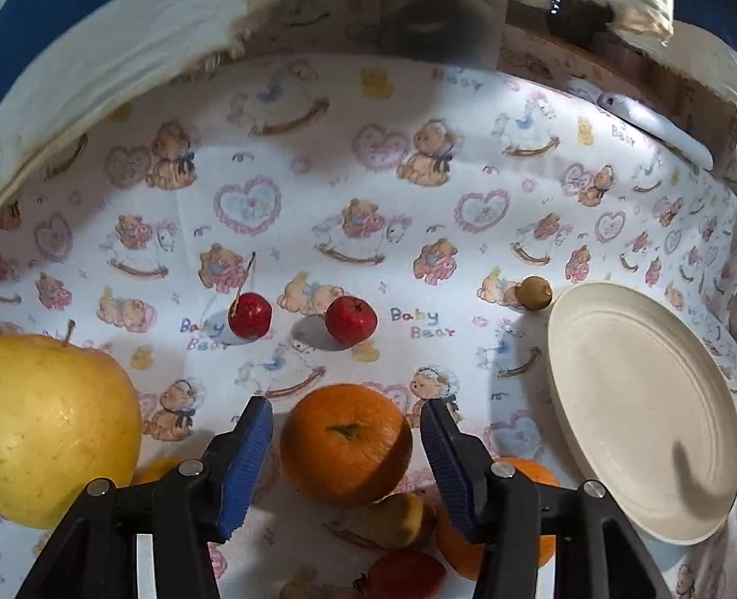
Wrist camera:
The point at (531, 492) has a depth from the camera of 6 centimeters.
The point at (321, 322) and the point at (531, 492) are 15 centimeters apart.
Looking through the camera, the point at (592, 448) is about 13 centimeters away.
The camera sees the point at (321, 322) at a depth of 19 centimeters.
The point at (440, 264) and the point at (281, 395) differ in depth, and the closer of them is the point at (281, 395).
The point at (234, 357) has a depth from the camera of 17 centimeters.
